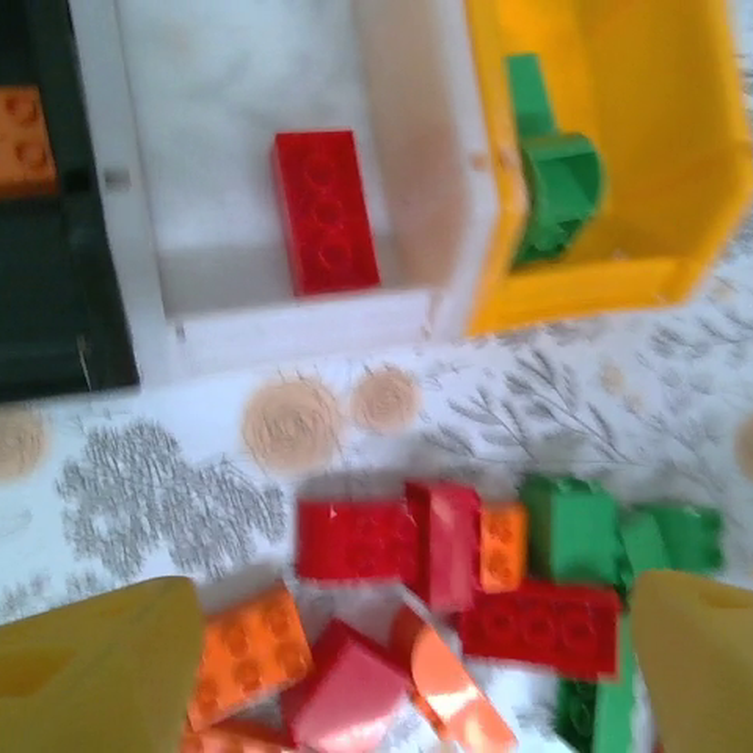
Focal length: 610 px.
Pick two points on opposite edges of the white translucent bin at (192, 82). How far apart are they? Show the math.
Actual size ~ 12.1 cm
Edges: (104, 193), (487, 135)
Apparent size = sqrt((487 - 104)**2 + (193 - 135)**2) = 387 px
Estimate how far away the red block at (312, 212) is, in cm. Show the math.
Actual size ~ 3.4 cm
Edges: (283, 218), (364, 203)
Apparent size = sqrt((364 - 283)**2 + (218 - 203)**2) = 82 px
Depth = focal length * actual size / apparent size = 610 * 3.4 / 82 = 25.3 cm
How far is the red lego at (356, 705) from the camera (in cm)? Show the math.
Actual size ~ 3.6 cm
Edges: (309, 676), (388, 726)
Apparent size = sqrt((388 - 309)**2 + (726 - 676)**2) = 93 px
Depth = focal length * actual size / apparent size = 610 * 3.6 / 93 = 23.6 cm
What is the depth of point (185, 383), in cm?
24.2
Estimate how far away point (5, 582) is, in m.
0.219
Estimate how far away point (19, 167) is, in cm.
21.3
